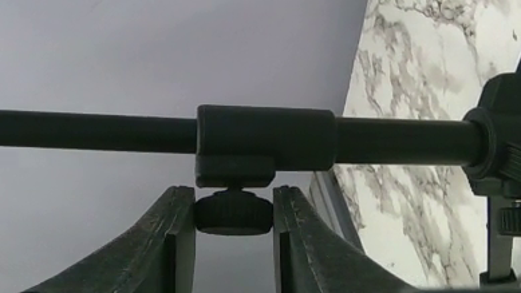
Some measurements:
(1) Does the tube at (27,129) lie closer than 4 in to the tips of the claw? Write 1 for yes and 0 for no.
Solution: 1
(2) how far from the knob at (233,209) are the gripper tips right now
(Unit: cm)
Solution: Roughly 1.3 cm.
